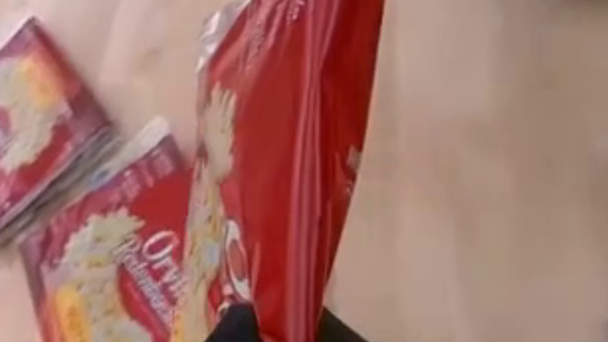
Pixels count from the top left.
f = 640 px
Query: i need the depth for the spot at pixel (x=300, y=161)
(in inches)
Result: 3.6 in
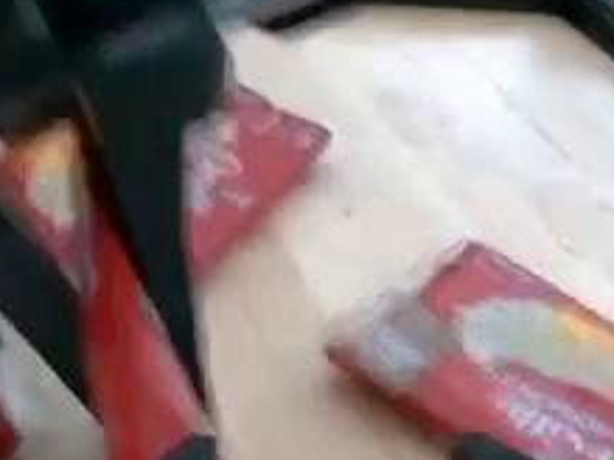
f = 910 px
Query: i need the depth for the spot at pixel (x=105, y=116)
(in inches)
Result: 6.9 in
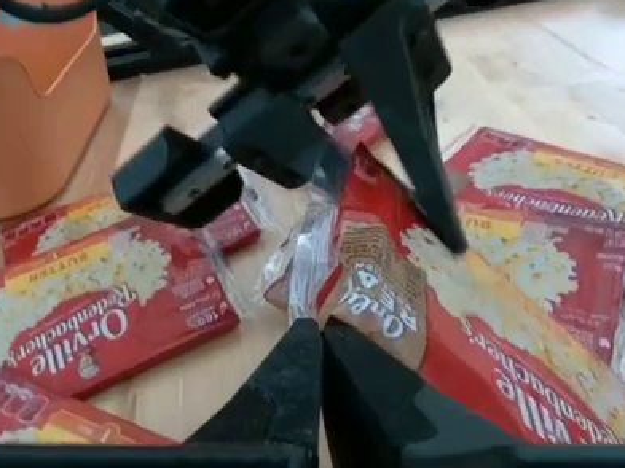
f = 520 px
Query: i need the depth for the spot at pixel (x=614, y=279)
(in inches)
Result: 9.6 in
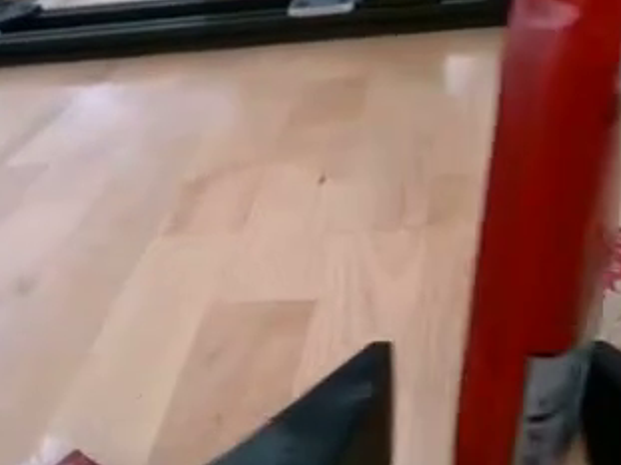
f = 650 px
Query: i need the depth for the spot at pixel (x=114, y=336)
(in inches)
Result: 11.5 in
